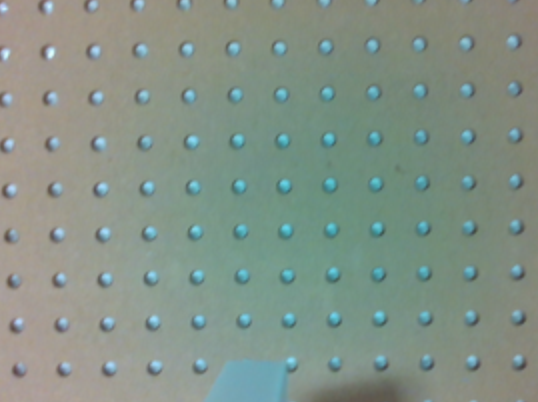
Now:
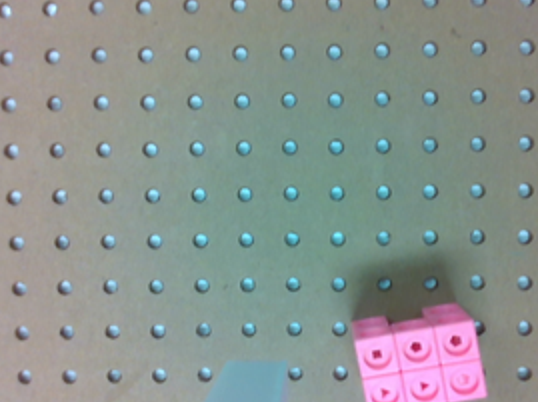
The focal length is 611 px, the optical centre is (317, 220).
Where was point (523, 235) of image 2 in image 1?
[471, 360]
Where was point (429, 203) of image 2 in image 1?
[378, 329]
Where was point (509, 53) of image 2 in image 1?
[451, 187]
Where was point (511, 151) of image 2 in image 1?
[456, 280]
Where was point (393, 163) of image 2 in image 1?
[343, 291]
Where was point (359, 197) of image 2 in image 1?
[310, 324]
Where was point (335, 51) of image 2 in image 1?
[284, 184]
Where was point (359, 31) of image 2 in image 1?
[307, 166]
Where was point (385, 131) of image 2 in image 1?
[334, 260]
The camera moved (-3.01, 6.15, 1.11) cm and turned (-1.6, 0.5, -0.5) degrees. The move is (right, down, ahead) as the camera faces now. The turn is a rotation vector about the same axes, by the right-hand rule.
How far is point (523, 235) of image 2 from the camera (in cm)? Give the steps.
Same point in image 1: (471, 360)
Lens distortion: small
With the camera's turn undone = (471, 360) rotated by (1.6, -0.5, 0.5) degrees = (463, 343)
Parallax in y = 343 - 235 = 108 px
Pixels from centre = 343 - 220 = 123 px
Depth = (focal length * move down - pixels from centre * move ahead) / parallax = (611 * 6.15 - 123 * 1.11) / 108 = (3757.65 - 136.53) / 108 = 3621.12 / 108 = 33.5 cm
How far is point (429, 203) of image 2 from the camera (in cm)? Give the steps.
Same point in image 1: (378, 329)
Lens distortion: small
With the camera's turn undone = (378, 329) rotated by (1.6, -0.5, 0.5) degrees = (371, 312)
Parallax in y = 312 - 203 = 109 px
Pixels from centre = 312 - 220 = 92 px
Depth = (focal length * move down - pixels from centre * move ahead) / parallax = (611 * 6.15 - 92 * 1.11) / 109 = (3757.65 - 102.12) / 109 = 3655.53 / 109 = 33.5 cm
